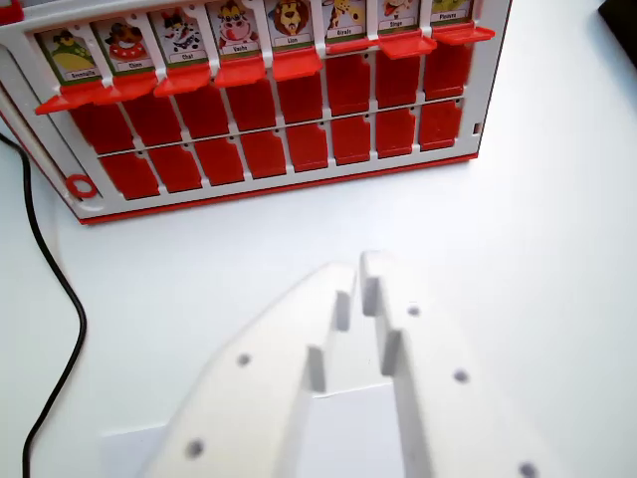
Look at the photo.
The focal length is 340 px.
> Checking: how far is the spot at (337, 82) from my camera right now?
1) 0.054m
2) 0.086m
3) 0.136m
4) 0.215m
4) 0.215m
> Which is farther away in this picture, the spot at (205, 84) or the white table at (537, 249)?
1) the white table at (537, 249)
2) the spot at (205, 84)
1) the white table at (537, 249)
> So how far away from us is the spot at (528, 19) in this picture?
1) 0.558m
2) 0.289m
2) 0.289m
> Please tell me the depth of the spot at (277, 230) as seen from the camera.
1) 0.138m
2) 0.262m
2) 0.262m
